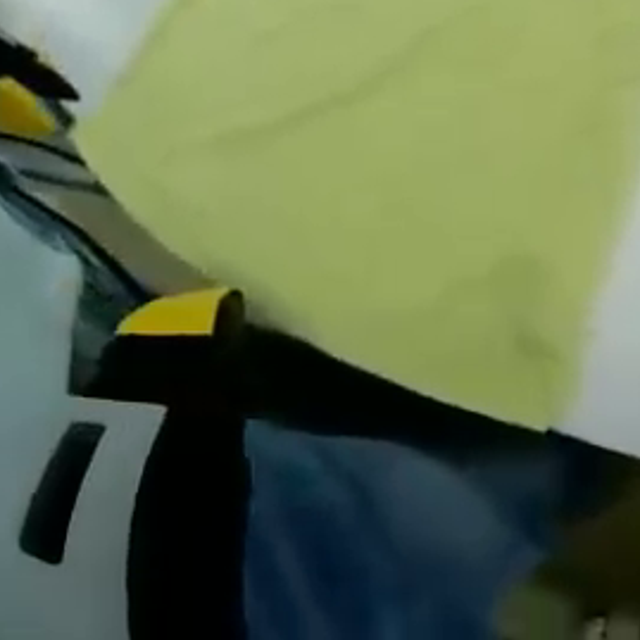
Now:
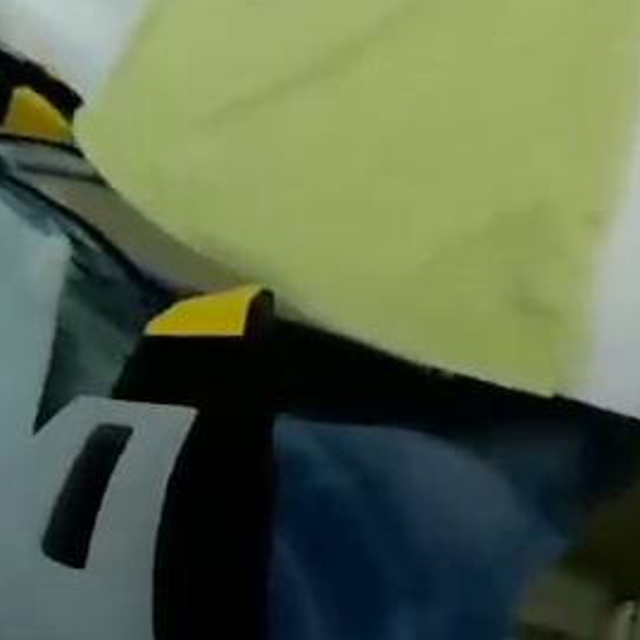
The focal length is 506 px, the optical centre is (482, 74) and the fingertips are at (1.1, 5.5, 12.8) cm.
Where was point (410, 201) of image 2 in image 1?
[418, 240]
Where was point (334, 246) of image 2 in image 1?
[343, 280]
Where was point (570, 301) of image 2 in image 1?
[568, 341]
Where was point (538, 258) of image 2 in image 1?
[540, 299]
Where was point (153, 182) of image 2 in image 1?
[160, 199]
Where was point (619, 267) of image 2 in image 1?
[617, 308]
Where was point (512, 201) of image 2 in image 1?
[516, 243]
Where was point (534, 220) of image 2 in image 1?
[536, 263]
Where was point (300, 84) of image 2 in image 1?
[310, 113]
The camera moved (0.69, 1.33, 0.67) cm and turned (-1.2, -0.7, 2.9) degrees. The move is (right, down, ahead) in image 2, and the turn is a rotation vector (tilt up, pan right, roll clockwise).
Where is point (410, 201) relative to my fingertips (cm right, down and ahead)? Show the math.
In image 1: (418, 240)
Lens distortion: too large to triangulate
Depth by eye ≈ 17.5 cm
Right of the camera ≈ -2.6 cm
Down from the camera ≈ 4.5 cm
Offset = (right, down, depth) − fingertips = (-2.6, 4.5, 17.5) − (1.1, 5.5, 12.8) = (-3.7, -1.0, 4.7) cm
Between the fingers? no
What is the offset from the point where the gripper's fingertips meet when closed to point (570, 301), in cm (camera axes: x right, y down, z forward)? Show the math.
In image 1: (568, 341)
Lens distortion: too large to triangulate
Depth by eye ≈ 13.7 cm
Right of the camera ≈ 2.6 cm
Down from the camera ≈ 6.7 cm
Offset = (right, down, depth) − fingertips = (2.6, 6.7, 13.7) − (1.1, 5.5, 12.8) = (1.5, 1.2, 0.9) cm
Between the fingers? maybe
